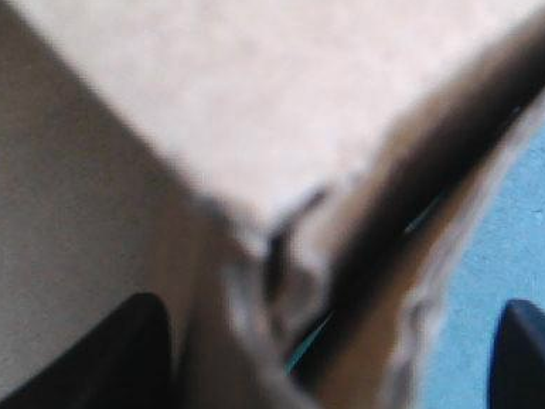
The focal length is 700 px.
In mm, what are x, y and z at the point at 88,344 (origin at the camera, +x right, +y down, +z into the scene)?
(-26, 19, 102)

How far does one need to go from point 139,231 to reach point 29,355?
0.173 feet

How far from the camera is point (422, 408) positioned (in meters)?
0.237

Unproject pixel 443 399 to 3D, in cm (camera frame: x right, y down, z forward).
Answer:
(5.8, 6.6, 23.8)

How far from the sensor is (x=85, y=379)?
92mm

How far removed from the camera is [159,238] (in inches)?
9.74

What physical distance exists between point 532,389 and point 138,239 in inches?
6.76

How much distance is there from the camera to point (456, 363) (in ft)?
0.791

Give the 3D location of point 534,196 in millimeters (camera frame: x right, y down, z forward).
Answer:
(98, -3, 256)

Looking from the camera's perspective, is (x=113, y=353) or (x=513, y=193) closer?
(x=113, y=353)

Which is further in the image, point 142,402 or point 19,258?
point 19,258

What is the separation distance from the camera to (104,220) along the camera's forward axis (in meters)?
0.251

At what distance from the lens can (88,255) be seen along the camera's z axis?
248 mm

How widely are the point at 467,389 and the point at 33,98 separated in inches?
7.30

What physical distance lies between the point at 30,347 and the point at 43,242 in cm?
3.5

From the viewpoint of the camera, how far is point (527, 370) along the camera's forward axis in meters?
0.101

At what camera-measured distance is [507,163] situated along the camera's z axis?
23.9 cm

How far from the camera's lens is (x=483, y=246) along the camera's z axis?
25.1 centimetres

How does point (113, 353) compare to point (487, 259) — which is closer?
point (113, 353)

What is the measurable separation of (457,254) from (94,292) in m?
0.125

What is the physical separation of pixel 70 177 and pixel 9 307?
0.048m
